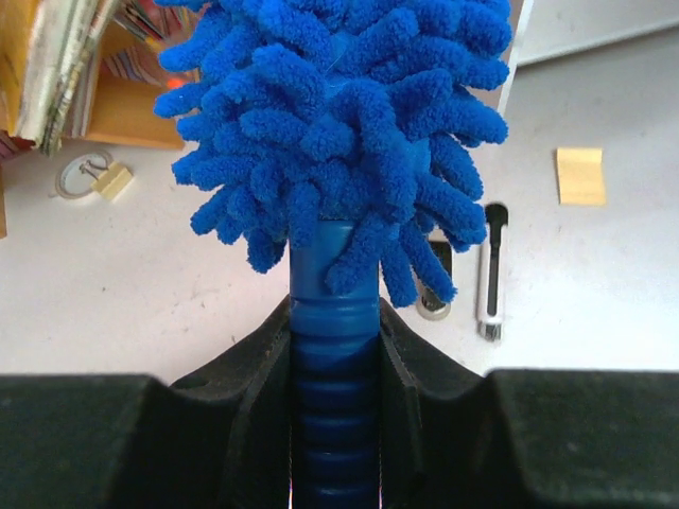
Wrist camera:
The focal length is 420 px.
Question: What's the small yellow paper at (578, 164)'s width?
A: 5.2cm
B: 9.1cm
Answer: A: 5.2cm

Question: Figure out whether the small yellow paper at (578, 164) or the long blue fluffy microfiber duster at (331, 111) is nearer the camera.
A: the small yellow paper
B: the long blue fluffy microfiber duster
Answer: B: the long blue fluffy microfiber duster

Question: Not the pixel distance, the real one: how far is the small yellow paper at (578, 164) from the long blue fluffy microfiber duster at (331, 111)?
A: 51.0cm
B: 91.2cm
Answer: A: 51.0cm

